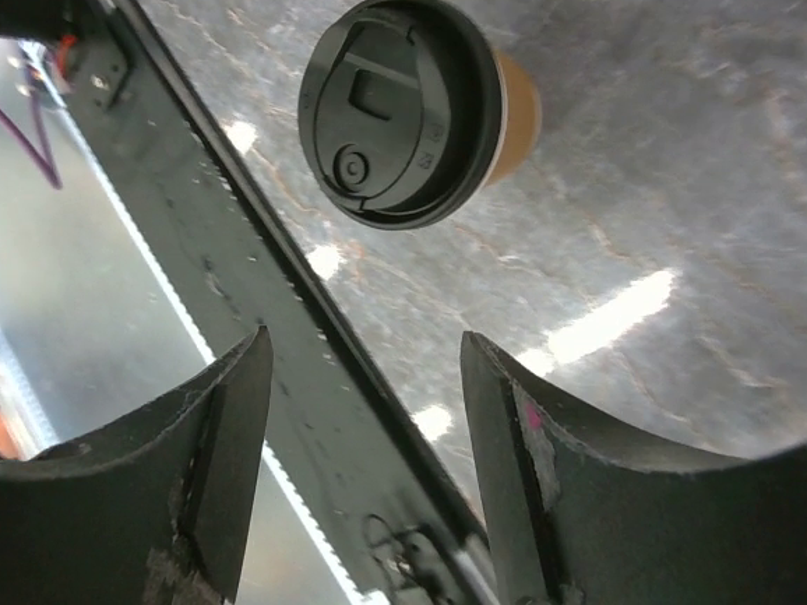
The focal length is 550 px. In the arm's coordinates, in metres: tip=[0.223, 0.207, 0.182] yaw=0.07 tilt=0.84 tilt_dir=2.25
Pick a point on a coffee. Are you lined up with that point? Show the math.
Coffee: at (411, 109)
Spot straight below the gripper: (538, 253)
Error right in the picture ≈ -0.017 m
Error up in the picture ≈ 0.066 m
Picture right, in the arm's axes = (cos(yaw), sin(yaw)) = (cos(0.07), sin(0.07)) = (0.998, 0.070)
Picture up, in the arm's axes = (-sin(yaw), cos(yaw)) = (-0.070, 0.998)
Move = error right × picture right + error up × picture up = -0.017 × (0.998, 0.070) + 0.066 × (-0.070, 0.998) = (-0.022, 0.065) m
New position = tip + move = (0.223, 0.207) + (-0.022, 0.065) = (0.201, 0.272) m
Length of the move = √((-0.022)² + 0.065²) = 0.069 m
Lined up (within 0.02 m)? 0.069 ≥ 0.02, so no
